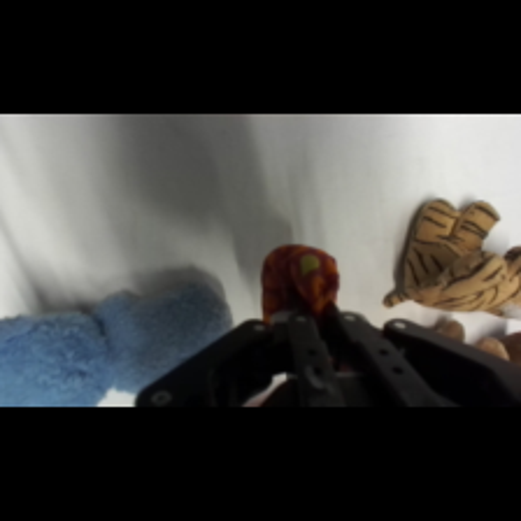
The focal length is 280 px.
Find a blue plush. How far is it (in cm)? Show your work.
Location: (129, 343)
Edges: (102, 302), (122, 389)
Size in pixels = √((122 - 102)² + (389 - 302)²) = 89 px
Actual size ≈ 5.8 cm
Distance = focal length · actual size / size in pixels = 280 · 5.8 / 89 = 18.2 cm
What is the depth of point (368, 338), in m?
0.099
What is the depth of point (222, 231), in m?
0.218
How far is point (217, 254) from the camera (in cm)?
22.2
